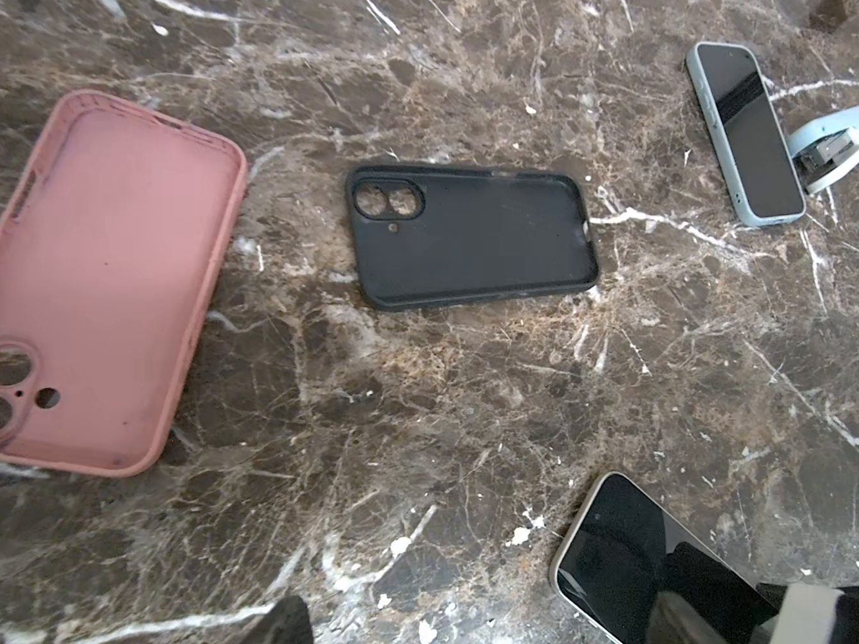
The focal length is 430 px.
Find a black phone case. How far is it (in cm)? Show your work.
Location: (493, 239)
Endpoints: (465, 168), (479, 300)
Size in pixels = √((479 − 465)² + (300 − 168)²) = 133 px
Actual size ≈ 7.6 cm
Depth = focal length × actual size / size in pixels = 430 × 7.6 / 133 = 24.6 cm
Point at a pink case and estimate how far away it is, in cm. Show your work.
Location: (90, 288)
Endpoints: (22, 463), (150, 111)
Size in pixels = √((150 − 22)² + (463 − 111)²) = 375 px
Actual size ≈ 15.1 cm
Depth = focal length × actual size / size in pixels = 430 × 15.1 / 375 = 17.3 cm
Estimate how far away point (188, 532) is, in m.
0.18
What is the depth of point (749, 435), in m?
0.30
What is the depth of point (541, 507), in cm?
23.5
